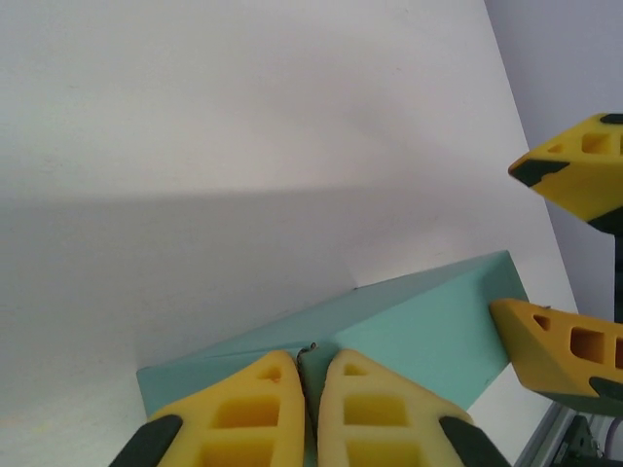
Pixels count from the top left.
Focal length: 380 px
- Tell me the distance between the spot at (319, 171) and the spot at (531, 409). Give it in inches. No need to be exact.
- I get 13 inches.
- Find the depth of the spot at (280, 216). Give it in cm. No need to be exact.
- Estimated at 22 centimeters.
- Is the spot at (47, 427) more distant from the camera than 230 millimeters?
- No
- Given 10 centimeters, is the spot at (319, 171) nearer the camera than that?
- No
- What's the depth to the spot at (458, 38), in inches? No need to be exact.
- Roughly 19 inches from the viewpoint.
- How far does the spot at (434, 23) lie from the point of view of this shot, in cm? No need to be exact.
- I'd say 43 centimeters.
